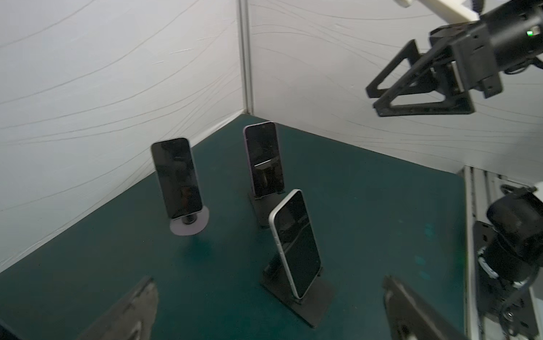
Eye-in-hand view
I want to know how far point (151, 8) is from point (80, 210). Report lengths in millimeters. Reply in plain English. The distance of point (151, 8) from point (80, 210) is about 464mm.
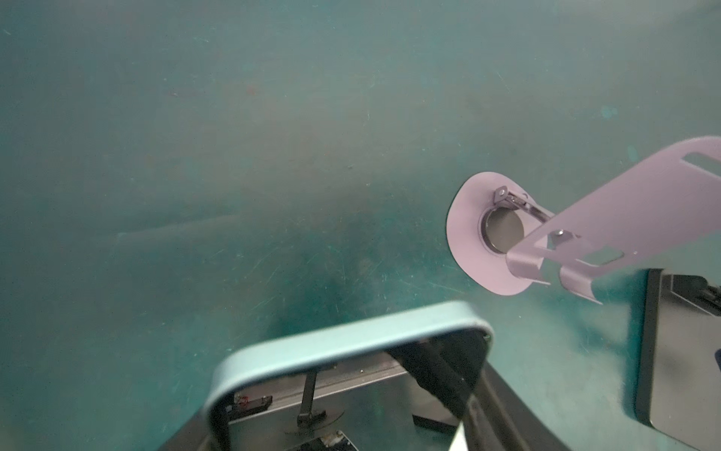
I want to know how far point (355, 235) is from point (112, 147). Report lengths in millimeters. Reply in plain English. The distance of point (355, 235) from point (112, 147) is about 155mm.
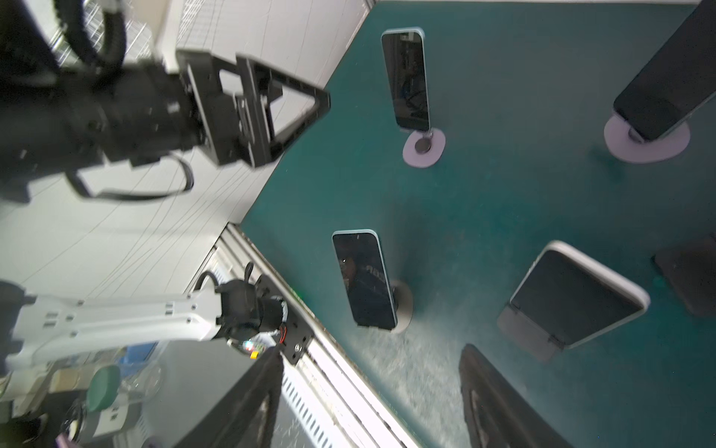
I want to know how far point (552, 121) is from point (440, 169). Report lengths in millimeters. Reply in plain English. The distance of point (552, 121) from point (440, 169) is about 186mm.
